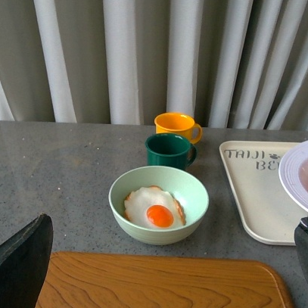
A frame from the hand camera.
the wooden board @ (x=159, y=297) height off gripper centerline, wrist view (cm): down by 21.0
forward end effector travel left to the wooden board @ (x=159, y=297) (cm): 12.3
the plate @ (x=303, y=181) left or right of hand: right
